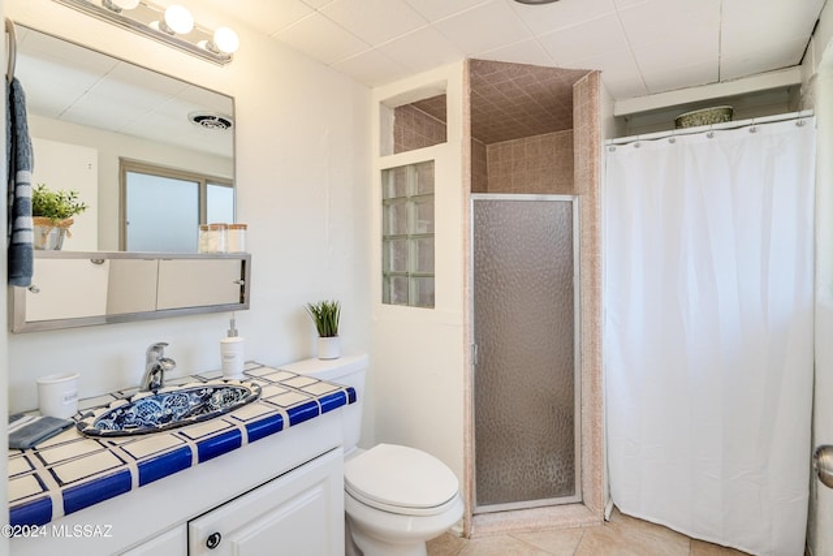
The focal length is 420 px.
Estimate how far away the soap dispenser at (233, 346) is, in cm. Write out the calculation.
Edges: (232, 313), (232, 379)
Actual size: about 23.9 cm
Size in pixels = 379 - 313 = 66 px
Distance = focal length * actual size / size in pixels = 420 * 23.9 / 66 = 152.1 cm
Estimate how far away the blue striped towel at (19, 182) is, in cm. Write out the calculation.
Edges: (20, 83), (20, 287)
Actual size: about 37.5 cm
Size in pixels = 287 - 83 = 204 px
Distance = focal length * actual size / size in pixels = 420 * 37.5 / 204 = 77.2 cm
